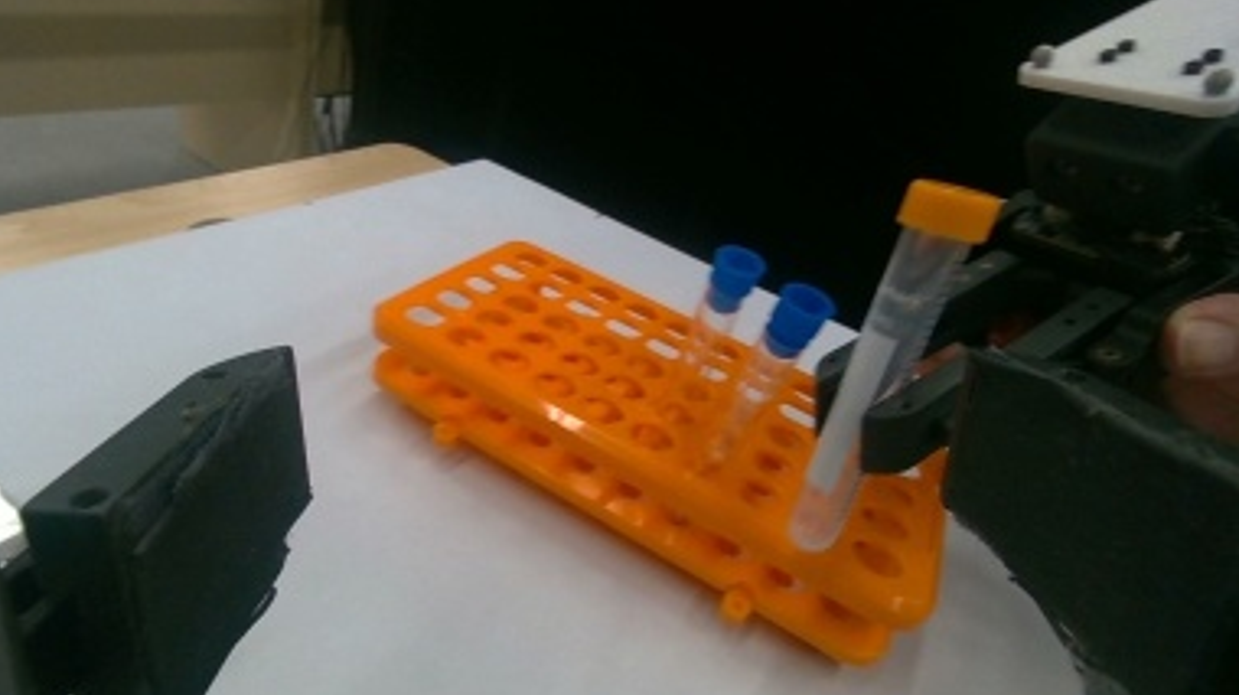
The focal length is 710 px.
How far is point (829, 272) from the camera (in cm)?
109.2
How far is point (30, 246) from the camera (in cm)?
40.8
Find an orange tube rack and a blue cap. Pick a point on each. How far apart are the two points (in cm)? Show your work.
Orange tube rack: pixel (529, 357), depth ≈ 30.3 cm
Blue cap: pixel (803, 311), depth ≈ 21.0 cm
Difference across the image ≈ 8.5 cm
Depth difference = 30.3 − 21.0 = 9.3 cm
Distance = √(difference across the image² + depth difference²) = √(8.5² + 9.3²) = 12.6 cm
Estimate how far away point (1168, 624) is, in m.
0.062
